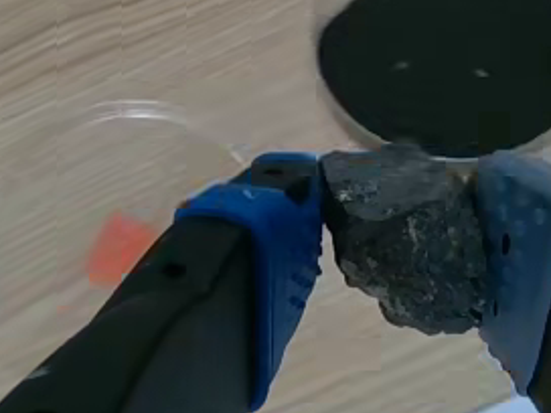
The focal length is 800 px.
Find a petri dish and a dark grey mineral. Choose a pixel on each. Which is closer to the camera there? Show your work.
Petri dish: pixel (88, 191), depth: about 24.2 cm
Dark grey mineral: pixel (400, 211), depth: about 14.1 cm
Depths: 14.1 < 24.2
Closer to the camera: dark grey mineral
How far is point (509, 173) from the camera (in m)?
0.136
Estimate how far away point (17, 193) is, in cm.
24.2
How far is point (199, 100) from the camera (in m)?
0.253
